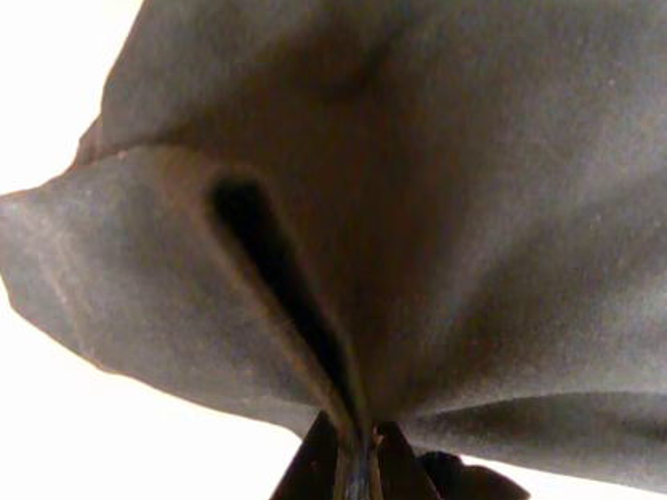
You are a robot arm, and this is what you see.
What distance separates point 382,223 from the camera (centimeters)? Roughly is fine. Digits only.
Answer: 18
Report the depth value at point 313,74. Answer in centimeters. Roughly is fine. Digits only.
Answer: 17
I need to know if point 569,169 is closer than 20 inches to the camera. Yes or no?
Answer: yes
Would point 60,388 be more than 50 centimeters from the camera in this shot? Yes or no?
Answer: no
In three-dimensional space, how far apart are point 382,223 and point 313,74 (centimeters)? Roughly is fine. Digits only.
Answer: 5
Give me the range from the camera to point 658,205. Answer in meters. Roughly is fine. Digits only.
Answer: 0.17
